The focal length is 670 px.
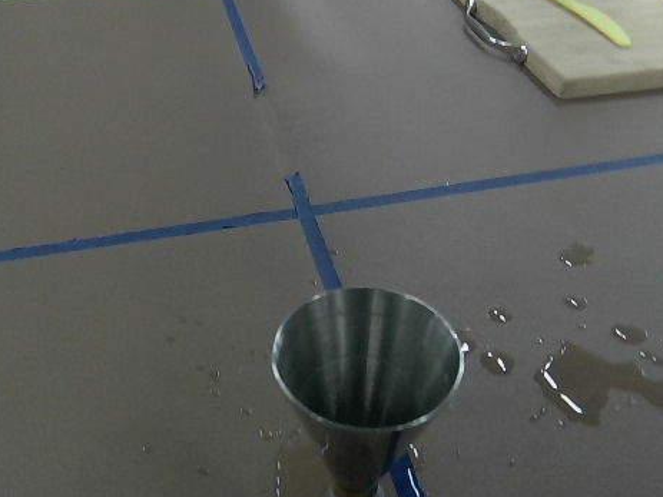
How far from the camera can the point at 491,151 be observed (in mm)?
451

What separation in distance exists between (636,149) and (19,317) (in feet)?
1.293

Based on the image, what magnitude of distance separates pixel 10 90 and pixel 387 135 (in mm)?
290

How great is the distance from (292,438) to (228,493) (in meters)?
0.036

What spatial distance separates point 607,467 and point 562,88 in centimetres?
31.0

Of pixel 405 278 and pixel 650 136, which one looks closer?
pixel 405 278

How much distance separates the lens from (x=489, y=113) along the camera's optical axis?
487 mm

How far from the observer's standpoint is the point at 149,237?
0.380 meters

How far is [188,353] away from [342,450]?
0.524 ft

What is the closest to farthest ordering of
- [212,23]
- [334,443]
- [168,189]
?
1. [334,443]
2. [168,189]
3. [212,23]

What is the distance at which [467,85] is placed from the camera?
0.520 metres

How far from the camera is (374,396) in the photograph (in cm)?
19.4

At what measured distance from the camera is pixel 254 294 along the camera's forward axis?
34.5 cm

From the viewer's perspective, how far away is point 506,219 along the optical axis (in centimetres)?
39.5

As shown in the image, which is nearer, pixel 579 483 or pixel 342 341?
pixel 342 341

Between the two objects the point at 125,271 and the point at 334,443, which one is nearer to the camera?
the point at 334,443

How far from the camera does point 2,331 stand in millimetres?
324

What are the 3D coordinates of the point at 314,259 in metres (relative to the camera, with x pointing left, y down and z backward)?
(0.009, 0.006, -0.366)

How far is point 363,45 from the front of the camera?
0.572 m

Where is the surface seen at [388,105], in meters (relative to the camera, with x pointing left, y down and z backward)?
(-0.042, -0.105, -0.497)

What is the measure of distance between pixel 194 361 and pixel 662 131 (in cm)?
36.0

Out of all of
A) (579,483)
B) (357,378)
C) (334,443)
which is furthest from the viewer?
(579,483)

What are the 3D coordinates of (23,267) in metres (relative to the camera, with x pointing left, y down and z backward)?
(0.168, 0.010, -0.360)
